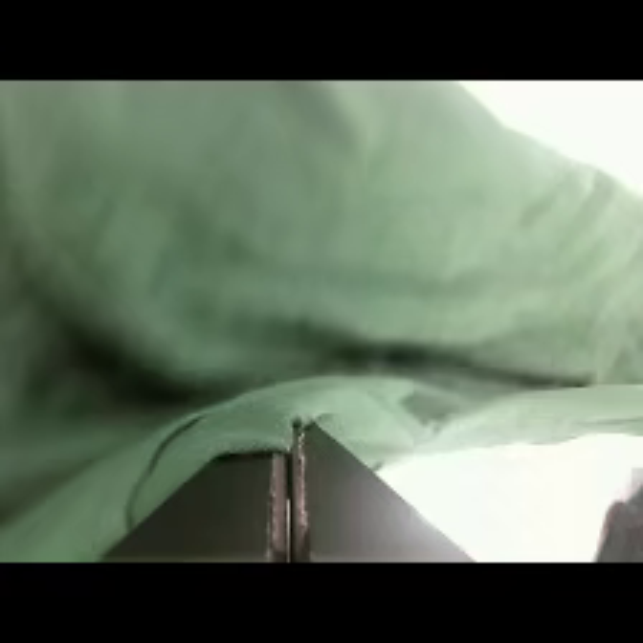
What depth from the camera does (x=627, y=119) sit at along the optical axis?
449 millimetres
